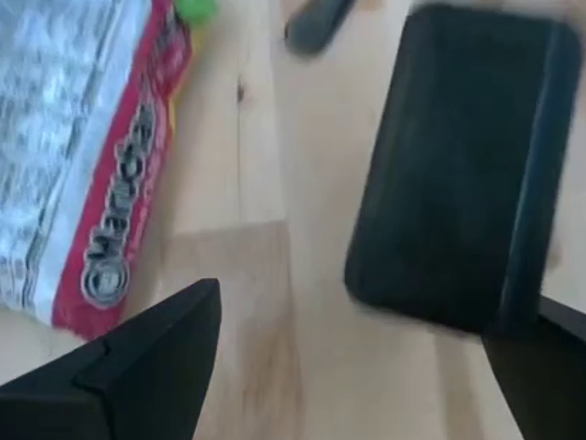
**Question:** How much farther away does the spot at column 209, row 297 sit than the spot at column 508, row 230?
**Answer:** Around 30 millimetres deeper.

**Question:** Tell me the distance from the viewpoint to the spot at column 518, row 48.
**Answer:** Looks like 70 millimetres.

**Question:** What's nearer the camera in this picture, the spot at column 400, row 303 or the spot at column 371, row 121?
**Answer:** The spot at column 400, row 303 is closest.

